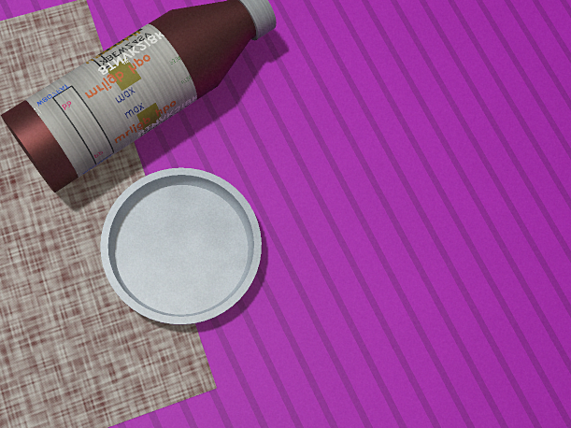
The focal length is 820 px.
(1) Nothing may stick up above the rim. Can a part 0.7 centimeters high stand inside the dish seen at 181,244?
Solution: Yes
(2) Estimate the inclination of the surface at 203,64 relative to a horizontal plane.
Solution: 45°
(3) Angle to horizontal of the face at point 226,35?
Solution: 38°
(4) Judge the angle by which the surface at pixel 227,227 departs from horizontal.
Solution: 0°
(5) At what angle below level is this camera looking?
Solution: 74°
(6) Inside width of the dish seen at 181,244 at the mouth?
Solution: 7.9 centimeters
